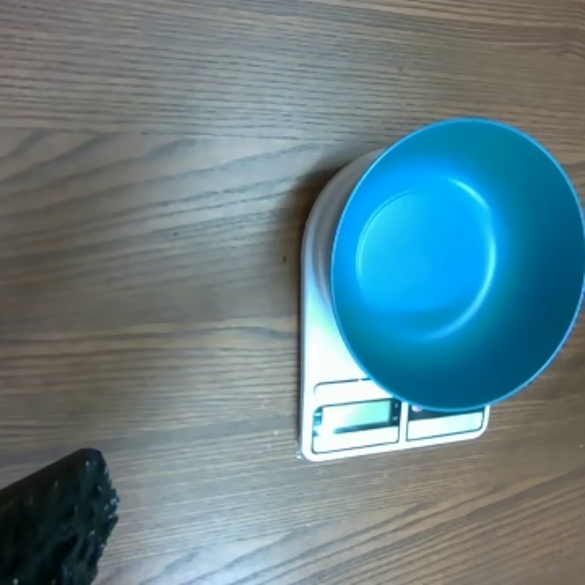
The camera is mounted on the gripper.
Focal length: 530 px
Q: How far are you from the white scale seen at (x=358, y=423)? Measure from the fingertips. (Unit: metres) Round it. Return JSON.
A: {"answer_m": 0.29}
